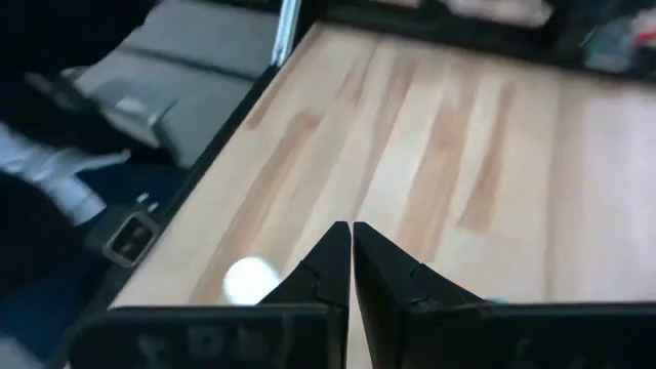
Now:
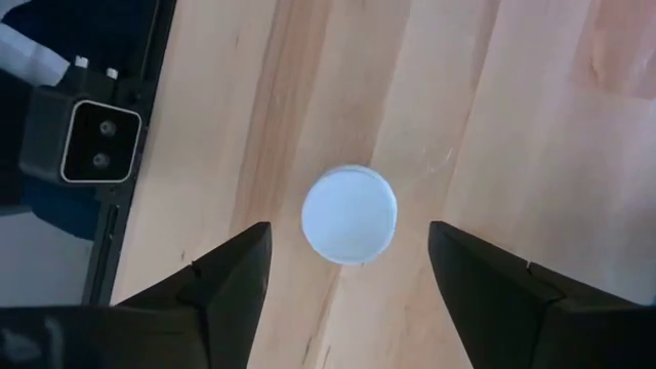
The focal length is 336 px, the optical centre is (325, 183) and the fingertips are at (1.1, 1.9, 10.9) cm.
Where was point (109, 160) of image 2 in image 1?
[132, 247]
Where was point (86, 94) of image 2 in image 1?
[137, 212]
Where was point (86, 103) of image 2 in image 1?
[134, 216]
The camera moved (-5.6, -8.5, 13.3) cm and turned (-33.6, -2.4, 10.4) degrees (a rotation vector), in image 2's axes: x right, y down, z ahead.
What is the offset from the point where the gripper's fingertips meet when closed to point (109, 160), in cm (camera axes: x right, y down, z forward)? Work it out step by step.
Match in image 1: (132, 247)
Lens distortion: small
Without the rotation = (132, 247) rotated by (33.6, 2.4, -10.4) degrees = (141, 79)
Shift in y = 79 - 160 = -81 px
Pixels from centre = 79 - 183 = -104 px
Depth = (focal length · move down - pixels from centre · move ahead) / shift = (336 · (-8.5) - (-104) · 13.3) / (-81) = (-2856 - (-1383.2)) / (-81) = -1472.8 / (-81) = 18.2 cm
Right of the camera = (x - centre x) · depth / focal length = (109 - 325) · 18.2 / 336 = -11.7 cm
Down from the camera = (y - centre y) · depth / focal length = (160 - 183) · 18.2 / 336 = -1.2 cm
Offset = (right, down, depth) - fingertips = (-11.7, -1.2, 18.2) - (1.1, 1.9, 10.9) = (-12.8, -3.1, 7.3) cm
Between the fingers? no
